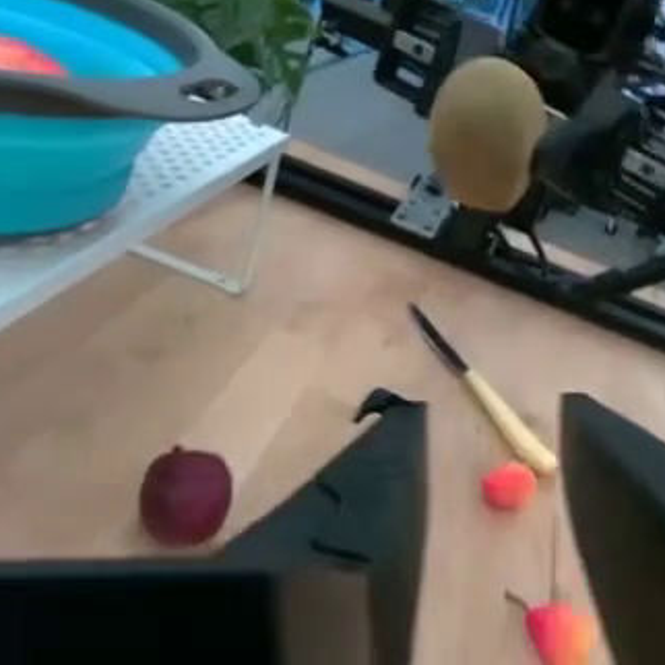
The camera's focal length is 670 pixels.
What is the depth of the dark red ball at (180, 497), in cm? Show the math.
Real size: about 4.2 cm
Edge pixels: (140, 489), (227, 507)
Size in pixels = sqrt((227 - 140)^2 + (507 - 489)^2) = 89 px
Depth = focal length * real size / size in pixels = 670 * 4.2 / 89 = 31.6 cm
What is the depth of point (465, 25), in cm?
35.2
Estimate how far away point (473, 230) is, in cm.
71.8
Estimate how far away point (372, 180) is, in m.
0.85
